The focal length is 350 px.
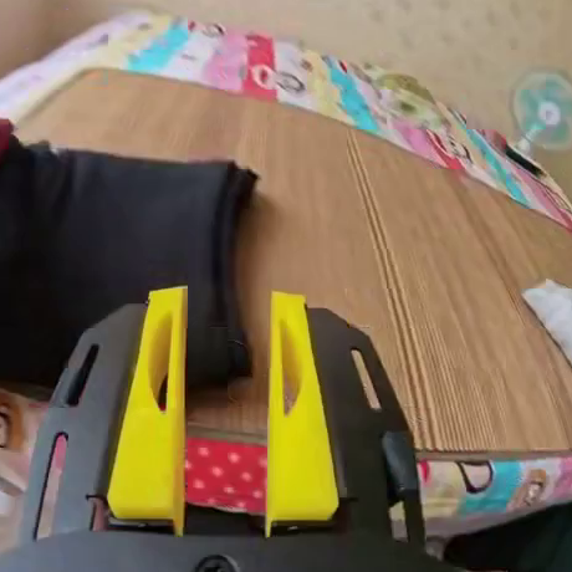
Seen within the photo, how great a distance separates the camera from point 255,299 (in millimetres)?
482

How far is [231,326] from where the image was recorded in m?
0.35

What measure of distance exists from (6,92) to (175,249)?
73.6 centimetres

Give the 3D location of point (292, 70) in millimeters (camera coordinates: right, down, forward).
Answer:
(50, -835, 1232)

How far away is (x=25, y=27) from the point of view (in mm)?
1124

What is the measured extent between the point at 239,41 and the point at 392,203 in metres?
1.10

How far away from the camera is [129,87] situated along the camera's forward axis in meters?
0.77

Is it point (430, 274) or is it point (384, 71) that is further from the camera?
point (384, 71)

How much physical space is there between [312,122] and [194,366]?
0.83 m

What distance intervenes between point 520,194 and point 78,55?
1696mm

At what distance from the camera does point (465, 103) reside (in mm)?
1747

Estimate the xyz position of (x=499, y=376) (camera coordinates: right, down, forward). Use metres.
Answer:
(0.391, 0.155, 0.569)

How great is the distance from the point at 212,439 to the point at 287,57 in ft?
4.96

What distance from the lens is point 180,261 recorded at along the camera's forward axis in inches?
15.42

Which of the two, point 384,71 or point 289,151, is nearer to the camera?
point 289,151

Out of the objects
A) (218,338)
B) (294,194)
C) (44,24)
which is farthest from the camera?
(44,24)

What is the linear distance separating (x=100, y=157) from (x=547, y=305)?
38.04 inches

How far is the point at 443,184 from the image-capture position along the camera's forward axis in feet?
3.29

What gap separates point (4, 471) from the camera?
0.997ft

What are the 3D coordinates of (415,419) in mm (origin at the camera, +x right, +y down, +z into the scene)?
(184, 180, 452)

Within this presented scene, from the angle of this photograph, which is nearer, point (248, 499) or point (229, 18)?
point (248, 499)

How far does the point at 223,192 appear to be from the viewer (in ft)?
1.60

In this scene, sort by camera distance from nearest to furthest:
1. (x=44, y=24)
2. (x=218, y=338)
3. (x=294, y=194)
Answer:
1. (x=218, y=338)
2. (x=294, y=194)
3. (x=44, y=24)
